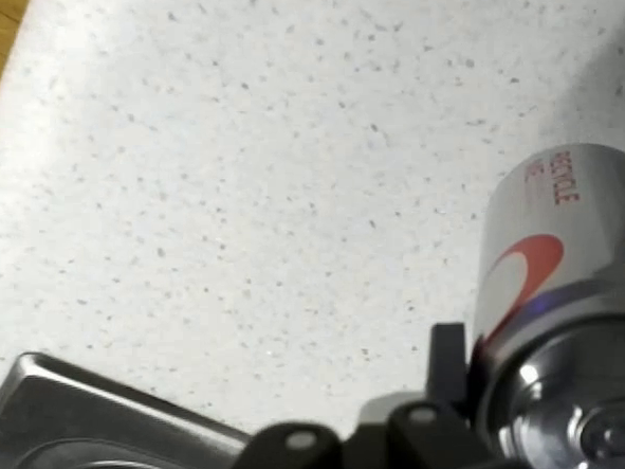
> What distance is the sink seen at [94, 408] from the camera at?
37.5 centimeters
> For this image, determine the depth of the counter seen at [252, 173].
30.0 centimeters
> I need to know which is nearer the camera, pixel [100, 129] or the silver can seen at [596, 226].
The silver can seen at [596, 226]
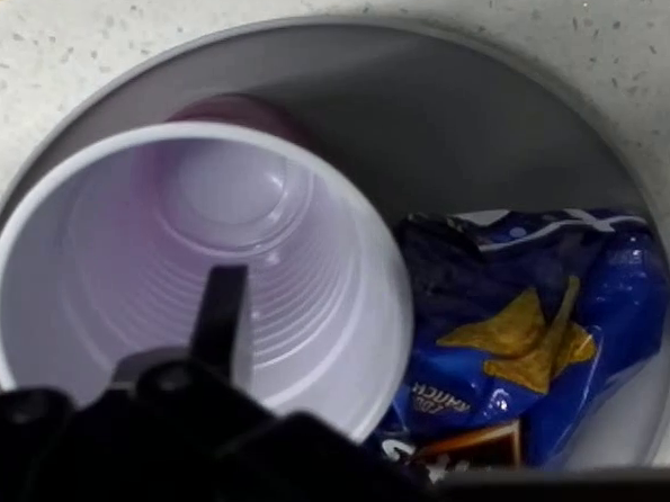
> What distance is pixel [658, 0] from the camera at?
28.2 centimeters
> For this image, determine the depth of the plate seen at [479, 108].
28.4 centimeters
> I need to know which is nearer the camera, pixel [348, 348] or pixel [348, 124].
Pixel [348, 348]
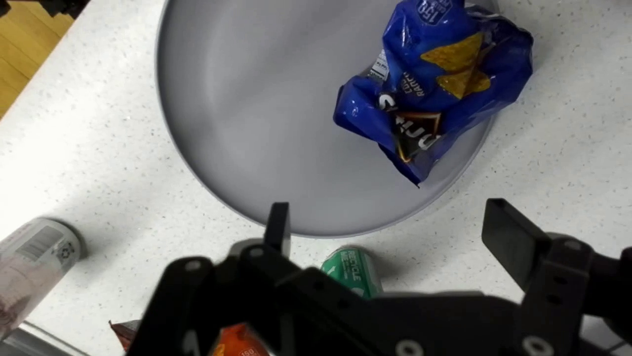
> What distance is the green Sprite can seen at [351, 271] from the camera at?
32.3 centimeters
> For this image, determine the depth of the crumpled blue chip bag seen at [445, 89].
24.6 centimeters
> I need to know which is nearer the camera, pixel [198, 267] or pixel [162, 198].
Pixel [198, 267]
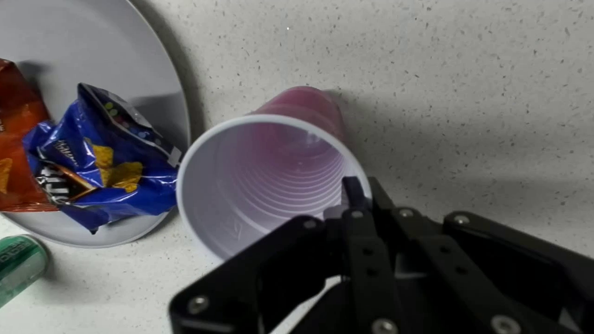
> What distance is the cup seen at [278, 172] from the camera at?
23.5 centimeters
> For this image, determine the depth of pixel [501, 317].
7.0 centimeters
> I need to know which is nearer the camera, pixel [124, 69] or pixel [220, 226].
Pixel [220, 226]
